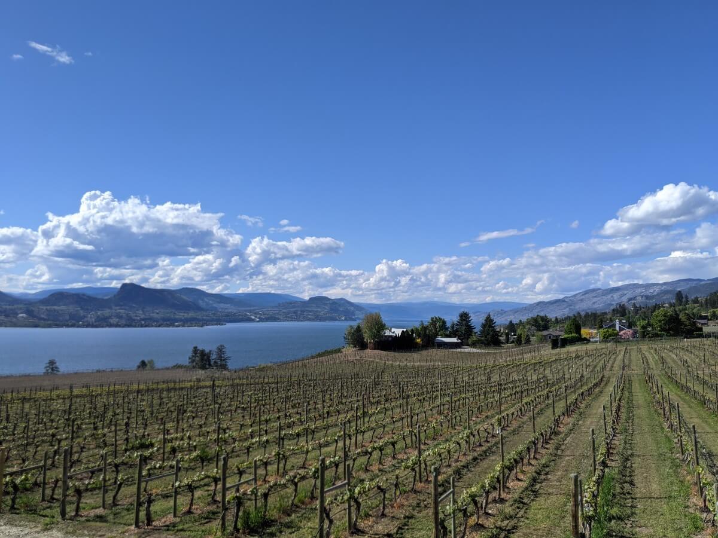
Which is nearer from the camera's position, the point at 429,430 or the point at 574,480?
the point at 574,480

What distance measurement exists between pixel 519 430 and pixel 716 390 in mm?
13503

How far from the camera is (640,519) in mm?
9891

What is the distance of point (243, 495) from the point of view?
10.3 m

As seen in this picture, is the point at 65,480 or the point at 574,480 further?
the point at 65,480

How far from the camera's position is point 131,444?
1878 centimetres

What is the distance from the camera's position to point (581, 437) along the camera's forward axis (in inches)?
711

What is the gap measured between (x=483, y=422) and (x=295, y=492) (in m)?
13.7

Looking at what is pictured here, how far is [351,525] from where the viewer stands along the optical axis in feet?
32.0

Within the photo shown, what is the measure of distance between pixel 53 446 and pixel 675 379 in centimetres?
4218

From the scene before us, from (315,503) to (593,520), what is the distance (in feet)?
21.1

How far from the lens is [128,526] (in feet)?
33.2

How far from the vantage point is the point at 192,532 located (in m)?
9.74

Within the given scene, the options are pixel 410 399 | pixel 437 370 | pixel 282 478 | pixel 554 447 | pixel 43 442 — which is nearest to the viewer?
pixel 282 478

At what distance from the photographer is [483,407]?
2669 centimetres

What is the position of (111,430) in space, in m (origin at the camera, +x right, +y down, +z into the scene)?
(-12.63, 8.26, 22.45)

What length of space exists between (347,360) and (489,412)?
55.6m

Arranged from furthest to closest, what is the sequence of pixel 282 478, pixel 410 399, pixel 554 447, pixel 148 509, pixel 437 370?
1. pixel 437 370
2. pixel 410 399
3. pixel 554 447
4. pixel 282 478
5. pixel 148 509

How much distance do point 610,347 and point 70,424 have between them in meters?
78.4

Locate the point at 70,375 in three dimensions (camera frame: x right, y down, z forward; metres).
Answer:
(-50.76, 18.82, 77.50)

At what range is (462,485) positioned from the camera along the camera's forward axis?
1279 cm

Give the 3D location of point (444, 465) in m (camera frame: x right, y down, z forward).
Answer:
(2.86, 6.56, 14.64)
